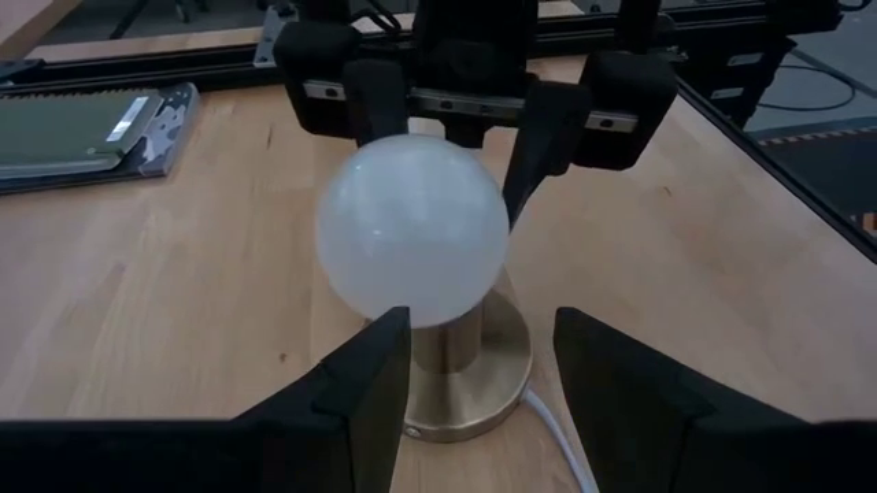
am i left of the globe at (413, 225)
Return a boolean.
False
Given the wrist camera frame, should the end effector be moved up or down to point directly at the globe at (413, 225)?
Move up in the image.
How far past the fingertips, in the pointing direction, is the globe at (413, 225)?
Around 2.8 centimetres to go.
